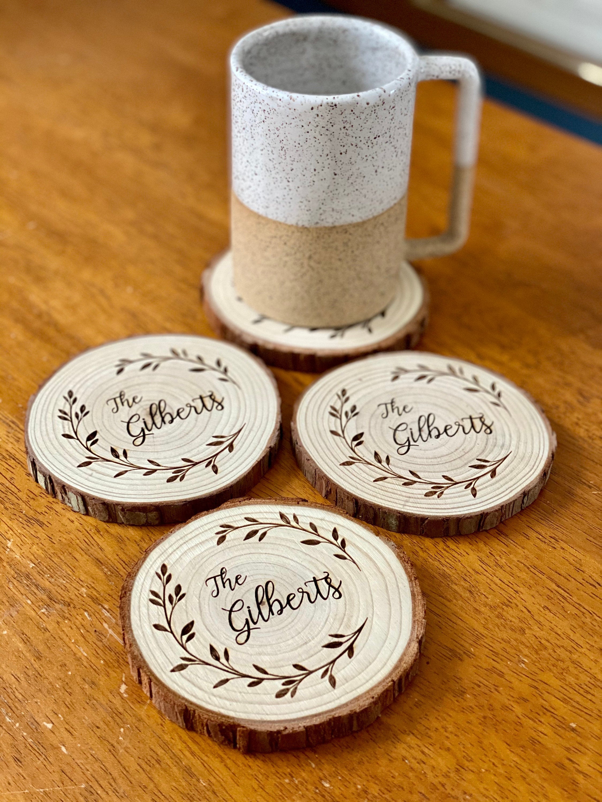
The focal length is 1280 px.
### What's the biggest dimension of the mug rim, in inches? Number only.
3.0

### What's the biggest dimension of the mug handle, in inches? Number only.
3.5

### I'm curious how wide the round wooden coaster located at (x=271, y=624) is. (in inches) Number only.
4.2

